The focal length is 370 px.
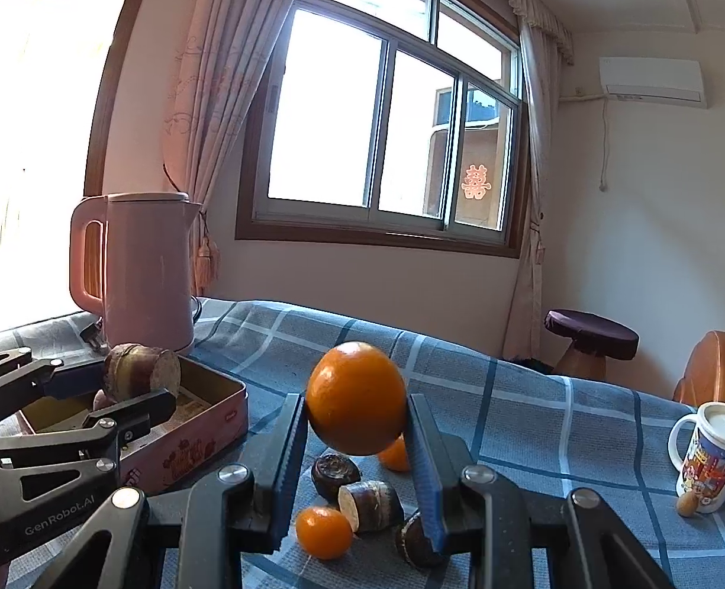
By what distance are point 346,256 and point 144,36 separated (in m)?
1.192

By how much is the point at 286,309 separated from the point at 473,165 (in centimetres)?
186.6

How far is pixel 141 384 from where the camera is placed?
0.519 feet

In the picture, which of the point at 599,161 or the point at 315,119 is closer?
the point at 315,119

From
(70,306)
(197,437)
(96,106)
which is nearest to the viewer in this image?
(197,437)

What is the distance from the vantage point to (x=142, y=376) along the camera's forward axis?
0.159 metres

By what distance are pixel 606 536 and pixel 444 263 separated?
1887 mm

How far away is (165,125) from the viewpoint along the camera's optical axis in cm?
96.1

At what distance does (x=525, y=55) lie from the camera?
1.822 metres

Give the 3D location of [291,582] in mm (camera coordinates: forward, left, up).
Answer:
(172, 43, -180)

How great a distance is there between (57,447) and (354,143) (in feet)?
5.293

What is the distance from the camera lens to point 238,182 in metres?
1.178

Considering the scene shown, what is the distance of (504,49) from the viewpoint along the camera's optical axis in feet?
6.623

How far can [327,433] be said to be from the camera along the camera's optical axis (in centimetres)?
10.8

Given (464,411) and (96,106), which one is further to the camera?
(96,106)

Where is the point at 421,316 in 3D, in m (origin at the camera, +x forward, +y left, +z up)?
(1.873, -0.305, -0.116)

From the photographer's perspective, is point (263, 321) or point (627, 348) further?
point (627, 348)

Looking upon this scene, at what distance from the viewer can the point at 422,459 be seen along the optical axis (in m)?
0.085

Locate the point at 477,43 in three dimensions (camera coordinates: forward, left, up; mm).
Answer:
(1896, -770, 1664)

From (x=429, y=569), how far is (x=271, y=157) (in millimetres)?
1339

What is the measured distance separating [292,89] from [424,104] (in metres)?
0.762

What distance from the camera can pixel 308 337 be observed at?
0.513 metres

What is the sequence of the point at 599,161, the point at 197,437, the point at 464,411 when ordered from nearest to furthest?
1. the point at 197,437
2. the point at 464,411
3. the point at 599,161
